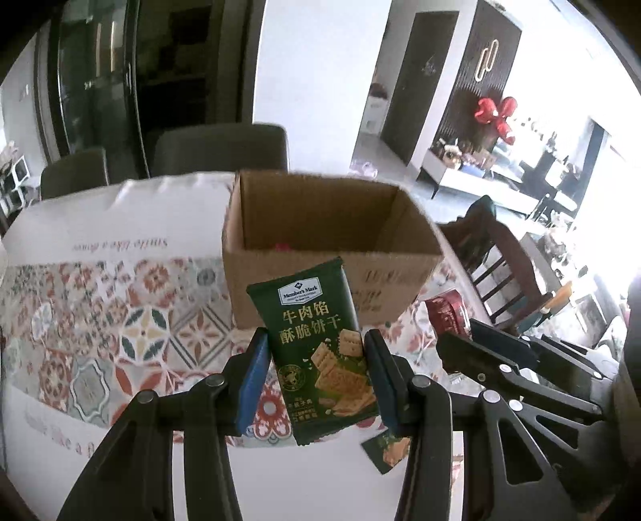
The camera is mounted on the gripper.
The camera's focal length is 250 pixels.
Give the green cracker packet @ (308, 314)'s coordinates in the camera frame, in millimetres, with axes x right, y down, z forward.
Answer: [-4, 18, 108]
